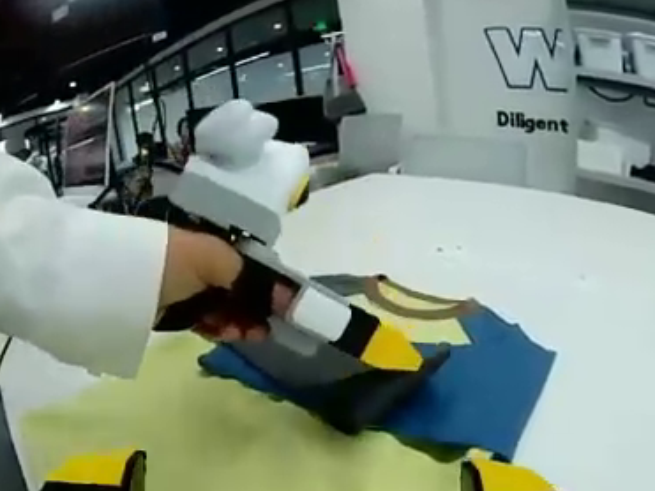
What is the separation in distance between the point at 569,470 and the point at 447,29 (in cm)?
290.9

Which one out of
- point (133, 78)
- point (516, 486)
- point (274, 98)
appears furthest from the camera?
point (133, 78)

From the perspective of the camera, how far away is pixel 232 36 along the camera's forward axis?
13.403ft

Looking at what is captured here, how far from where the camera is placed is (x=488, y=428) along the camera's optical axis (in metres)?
0.217

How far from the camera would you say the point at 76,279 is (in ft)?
0.539

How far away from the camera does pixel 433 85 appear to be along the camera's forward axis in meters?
2.361

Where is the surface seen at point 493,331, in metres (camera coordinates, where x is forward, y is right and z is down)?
(0.343, 0.169, 0.081)

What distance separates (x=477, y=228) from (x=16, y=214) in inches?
26.35

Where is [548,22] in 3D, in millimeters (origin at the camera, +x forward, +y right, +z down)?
(1911, 1564, -1595)

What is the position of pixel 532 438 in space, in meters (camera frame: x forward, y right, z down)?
(0.212, 0.152, 0.131)

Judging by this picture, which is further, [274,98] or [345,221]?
[274,98]

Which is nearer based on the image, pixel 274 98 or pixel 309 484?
pixel 309 484

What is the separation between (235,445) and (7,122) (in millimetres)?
6377

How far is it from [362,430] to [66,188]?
0.977 m

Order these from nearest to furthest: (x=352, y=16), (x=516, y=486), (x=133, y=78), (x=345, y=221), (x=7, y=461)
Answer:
(x=516, y=486) < (x=7, y=461) < (x=345, y=221) < (x=352, y=16) < (x=133, y=78)

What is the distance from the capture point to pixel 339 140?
260.5 centimetres

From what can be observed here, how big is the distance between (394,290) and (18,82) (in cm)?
94.9

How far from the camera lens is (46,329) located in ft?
0.521

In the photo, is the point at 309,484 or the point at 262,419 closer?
the point at 309,484

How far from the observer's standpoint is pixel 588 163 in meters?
1.617

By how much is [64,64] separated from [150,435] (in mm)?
784

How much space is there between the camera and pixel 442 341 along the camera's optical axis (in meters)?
0.336

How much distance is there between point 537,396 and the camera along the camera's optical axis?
0.246 meters
